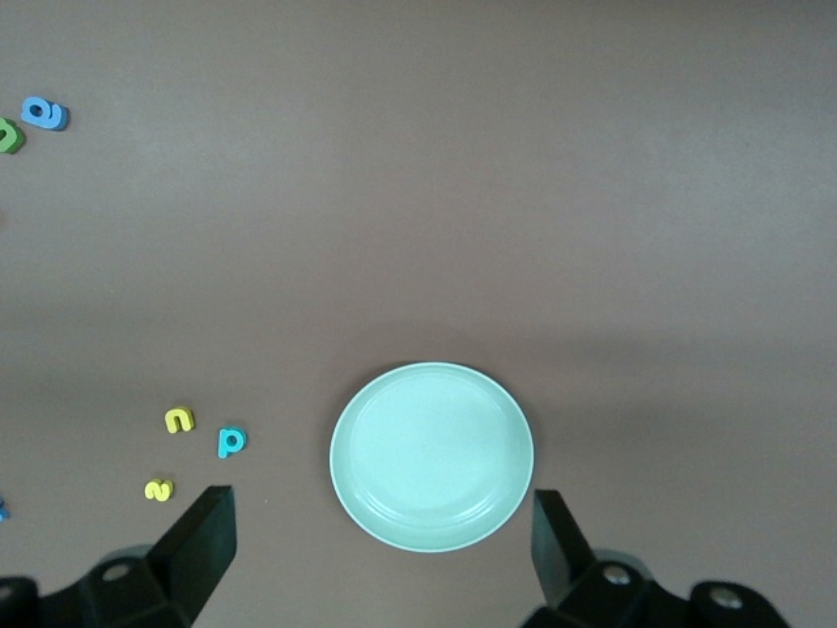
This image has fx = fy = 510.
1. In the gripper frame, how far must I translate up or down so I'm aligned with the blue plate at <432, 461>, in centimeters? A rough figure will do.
Down: 13cm.
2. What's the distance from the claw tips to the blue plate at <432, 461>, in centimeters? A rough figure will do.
36cm.
